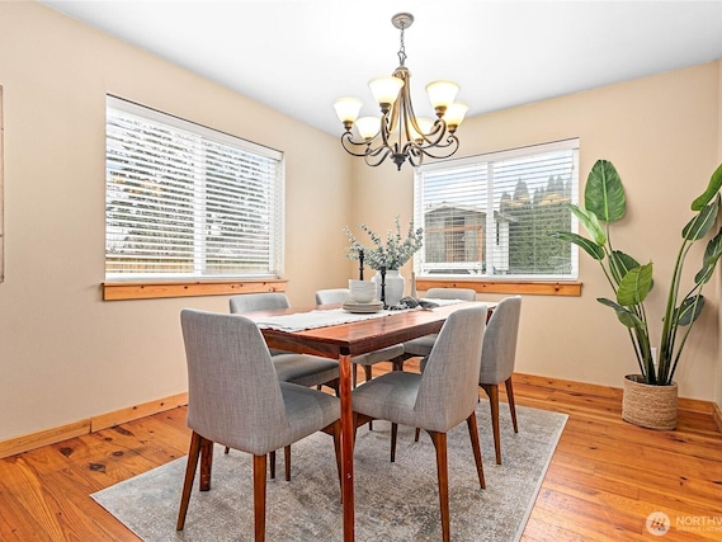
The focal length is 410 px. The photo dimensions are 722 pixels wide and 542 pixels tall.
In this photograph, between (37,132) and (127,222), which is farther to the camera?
(127,222)

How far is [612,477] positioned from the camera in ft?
6.60

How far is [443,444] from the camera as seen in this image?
155cm

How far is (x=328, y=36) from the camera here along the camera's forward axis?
8.29 feet

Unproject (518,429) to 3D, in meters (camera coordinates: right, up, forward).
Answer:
(0.99, -1.00, 2.57)

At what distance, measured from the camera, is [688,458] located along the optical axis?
222 centimetres

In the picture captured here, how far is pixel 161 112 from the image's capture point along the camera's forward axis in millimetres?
2849

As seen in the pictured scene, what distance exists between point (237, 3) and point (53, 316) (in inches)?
80.9

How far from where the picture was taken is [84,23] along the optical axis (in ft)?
7.93

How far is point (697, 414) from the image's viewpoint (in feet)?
9.40

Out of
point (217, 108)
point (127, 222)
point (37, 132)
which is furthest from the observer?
point (217, 108)

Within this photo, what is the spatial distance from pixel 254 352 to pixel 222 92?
2.68 meters

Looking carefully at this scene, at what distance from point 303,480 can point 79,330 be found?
164 cm

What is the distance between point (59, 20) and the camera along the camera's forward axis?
231 centimetres

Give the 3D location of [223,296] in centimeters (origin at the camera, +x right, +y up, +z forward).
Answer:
(-111, -21, 329)

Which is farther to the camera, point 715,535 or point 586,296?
point 586,296

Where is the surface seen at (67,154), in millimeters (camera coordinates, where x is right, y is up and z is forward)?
(-1722, 685, 2369)

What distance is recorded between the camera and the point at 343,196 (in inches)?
179

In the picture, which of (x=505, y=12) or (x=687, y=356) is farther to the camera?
(x=687, y=356)

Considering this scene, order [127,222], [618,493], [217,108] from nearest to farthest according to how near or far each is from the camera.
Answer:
[618,493] → [127,222] → [217,108]

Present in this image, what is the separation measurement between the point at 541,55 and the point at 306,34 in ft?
5.18

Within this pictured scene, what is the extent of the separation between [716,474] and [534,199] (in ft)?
7.43

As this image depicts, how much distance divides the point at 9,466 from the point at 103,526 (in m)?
0.90
